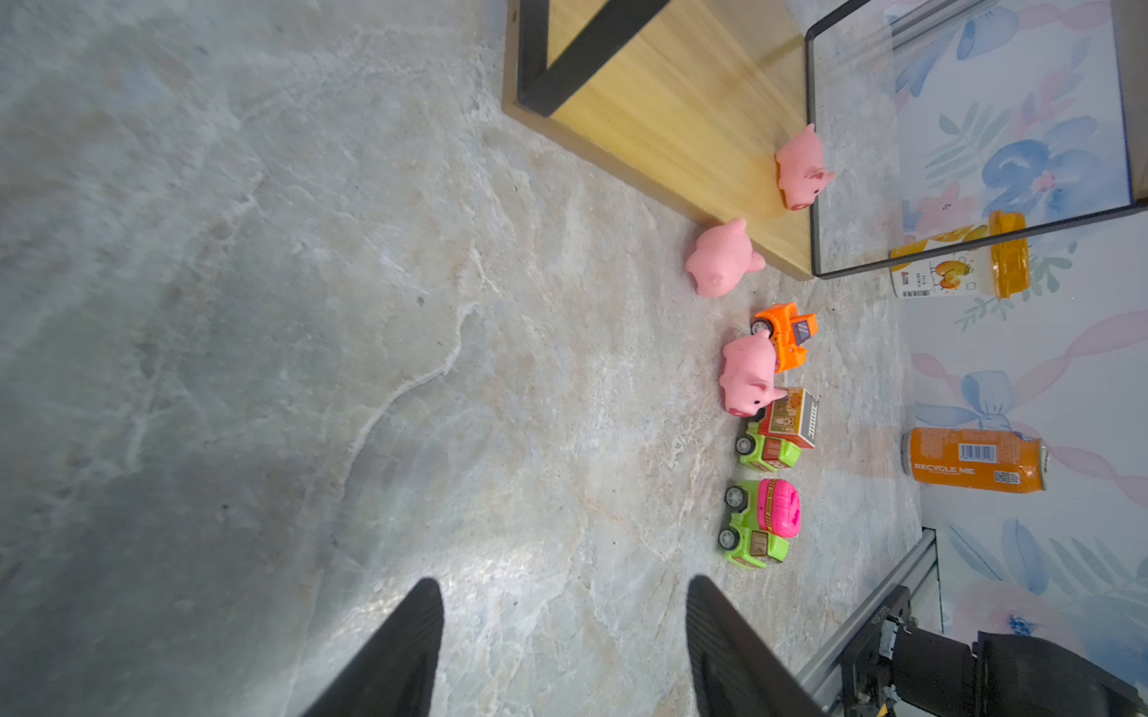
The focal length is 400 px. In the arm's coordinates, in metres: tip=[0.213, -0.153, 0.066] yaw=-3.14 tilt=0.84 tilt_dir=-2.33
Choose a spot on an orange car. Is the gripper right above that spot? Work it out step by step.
Orange car: pixel (791, 330)
Where the gripper would land: (456, 538)
Gap right in the picture ≈ 0.224 m
Gap up in the picture ≈ 0.093 m
Picture right, in the arm's axes = (cos(yaw), sin(yaw)) = (cos(-3.14), sin(-3.14)) = (-1.000, -0.002)
Picture up, in the arm's axes = (-sin(yaw), cos(yaw)) = (0.002, -1.000)
Move = gap right × picture right + gap up × picture up = 0.224 × (-1.000, -0.002) + 0.093 × (0.002, -1.000) = (-0.224, -0.093) m
New position = tip + move = (0.213, -0.153) + (-0.224, -0.093) = (-0.011, -0.246) m
Length of the move = √((-0.224)² + (-0.093)²) = 0.243 m
Lined up (within 0.02 m)? 0.243 ≥ 0.02, so no
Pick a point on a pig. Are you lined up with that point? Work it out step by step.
Pig: pixel (803, 180)
Where the gripper would land: (456, 538)
Gap right in the picture ≈ 0.236 m
Gap up in the picture ≈ 0.192 m
Picture right, in the arm's axes = (cos(yaw), sin(yaw)) = (cos(-3.14), sin(-3.14)) = (-1.000, -0.002)
Picture up, in the arm's axes = (-sin(yaw), cos(yaw)) = (0.002, -1.000)
Move = gap right × picture right + gap up × picture up = 0.236 × (-1.000, -0.002) + 0.192 × (0.002, -1.000) = (-0.236, -0.192) m
New position = tip + move = (0.213, -0.153) + (-0.236, -0.192) = (-0.023, -0.345) m
Length of the move = √((-0.236)² + (-0.192)²) = 0.304 m
Lined up (within 0.02 m)? 0.304 ≥ 0.02, so no
